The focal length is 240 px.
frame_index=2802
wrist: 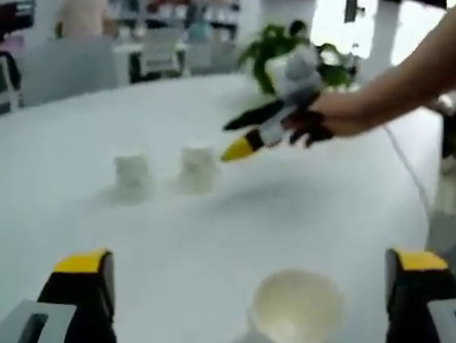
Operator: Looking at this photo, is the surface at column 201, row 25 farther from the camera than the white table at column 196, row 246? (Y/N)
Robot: Y
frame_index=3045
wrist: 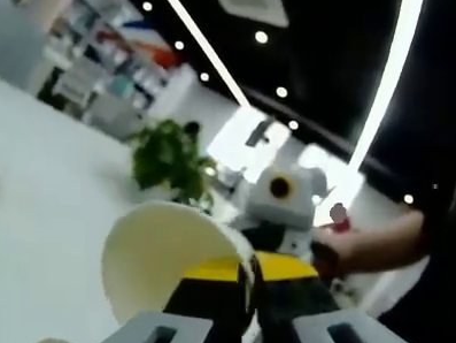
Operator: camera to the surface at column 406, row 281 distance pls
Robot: 131.0 inches
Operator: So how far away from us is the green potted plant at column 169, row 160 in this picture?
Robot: 29.7 inches
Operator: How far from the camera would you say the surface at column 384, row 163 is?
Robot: 167.1 inches
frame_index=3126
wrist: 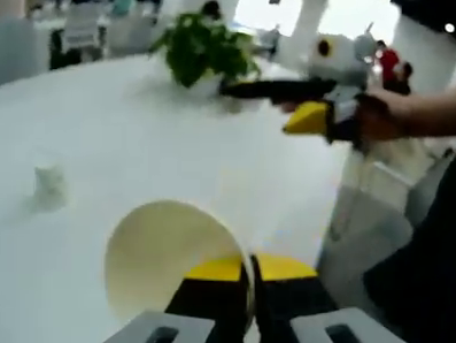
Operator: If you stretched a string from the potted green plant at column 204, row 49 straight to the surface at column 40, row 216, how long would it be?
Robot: 24.8 inches
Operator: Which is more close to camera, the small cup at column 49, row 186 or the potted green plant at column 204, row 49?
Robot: the small cup
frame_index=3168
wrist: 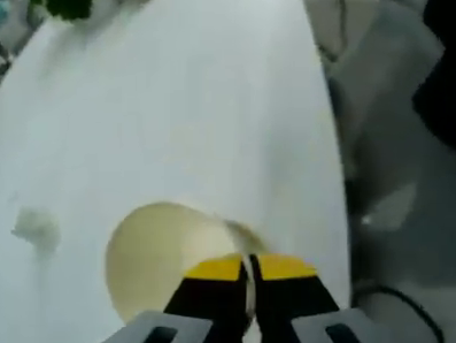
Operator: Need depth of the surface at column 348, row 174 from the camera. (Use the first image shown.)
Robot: 20.4 inches
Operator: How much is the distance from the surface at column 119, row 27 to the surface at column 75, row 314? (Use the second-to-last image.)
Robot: 116.8 inches
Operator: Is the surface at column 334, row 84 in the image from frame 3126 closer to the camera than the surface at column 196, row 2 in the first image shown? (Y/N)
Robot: Y
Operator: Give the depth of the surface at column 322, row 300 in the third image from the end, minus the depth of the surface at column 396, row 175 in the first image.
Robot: -17.9 inches
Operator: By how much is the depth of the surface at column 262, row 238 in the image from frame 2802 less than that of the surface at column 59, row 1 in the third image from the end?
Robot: 44.5 inches
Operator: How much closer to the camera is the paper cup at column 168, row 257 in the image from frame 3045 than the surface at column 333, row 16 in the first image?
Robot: 169.3 inches
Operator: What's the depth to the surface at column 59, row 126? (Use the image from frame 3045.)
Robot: 32.3 inches
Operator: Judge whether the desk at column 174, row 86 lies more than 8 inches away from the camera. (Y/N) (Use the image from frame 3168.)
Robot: Y
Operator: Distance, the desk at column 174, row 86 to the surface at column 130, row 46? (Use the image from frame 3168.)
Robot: 8.1 inches
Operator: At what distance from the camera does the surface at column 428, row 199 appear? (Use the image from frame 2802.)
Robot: 17.1 inches
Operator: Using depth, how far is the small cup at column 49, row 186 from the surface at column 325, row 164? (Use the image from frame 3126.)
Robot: 27.3 inches
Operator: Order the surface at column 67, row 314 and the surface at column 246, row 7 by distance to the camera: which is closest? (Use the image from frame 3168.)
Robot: the surface at column 67, row 314
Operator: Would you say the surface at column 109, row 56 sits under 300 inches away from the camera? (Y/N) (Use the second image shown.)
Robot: Y
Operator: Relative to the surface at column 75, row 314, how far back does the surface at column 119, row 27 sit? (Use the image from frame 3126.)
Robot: 80.8 inches
